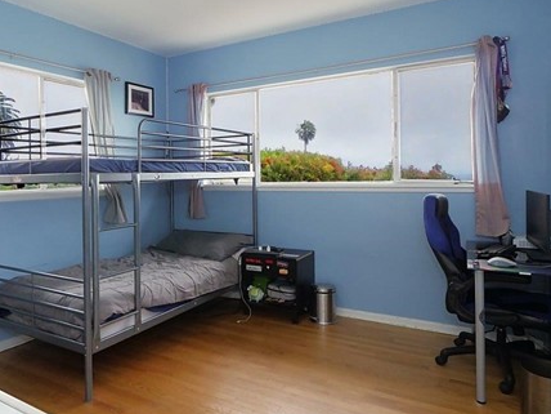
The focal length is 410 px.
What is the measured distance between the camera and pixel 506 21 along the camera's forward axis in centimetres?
323

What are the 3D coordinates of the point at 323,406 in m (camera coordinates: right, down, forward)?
(0.25, 1.11, 2.40)

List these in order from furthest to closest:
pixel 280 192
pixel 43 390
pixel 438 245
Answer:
1. pixel 280 192
2. pixel 438 245
3. pixel 43 390

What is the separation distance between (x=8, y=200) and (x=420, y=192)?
10.7ft

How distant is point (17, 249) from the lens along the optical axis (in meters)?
2.98

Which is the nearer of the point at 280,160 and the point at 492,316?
the point at 492,316

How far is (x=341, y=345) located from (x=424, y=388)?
2.41 feet

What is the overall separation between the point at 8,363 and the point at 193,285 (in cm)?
141

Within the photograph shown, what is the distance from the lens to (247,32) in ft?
12.9

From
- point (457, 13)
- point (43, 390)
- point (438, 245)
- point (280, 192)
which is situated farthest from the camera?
point (280, 192)

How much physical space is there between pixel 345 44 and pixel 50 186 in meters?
2.87

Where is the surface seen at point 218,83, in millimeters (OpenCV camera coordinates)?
(-624, -1326, 4308)

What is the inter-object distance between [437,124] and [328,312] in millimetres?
1814

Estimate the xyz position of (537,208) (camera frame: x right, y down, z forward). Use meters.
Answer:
(1.60, 0.00, 2.79)

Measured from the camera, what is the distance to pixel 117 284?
2.86 meters

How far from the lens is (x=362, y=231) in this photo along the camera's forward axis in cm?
377

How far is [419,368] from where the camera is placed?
291cm

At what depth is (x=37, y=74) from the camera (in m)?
3.17

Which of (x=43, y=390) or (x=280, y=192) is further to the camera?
(x=280, y=192)

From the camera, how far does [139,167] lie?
2.75 metres

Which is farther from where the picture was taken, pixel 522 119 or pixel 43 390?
pixel 522 119

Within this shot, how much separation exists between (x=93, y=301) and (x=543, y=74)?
11.3 feet

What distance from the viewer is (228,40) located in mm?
4140
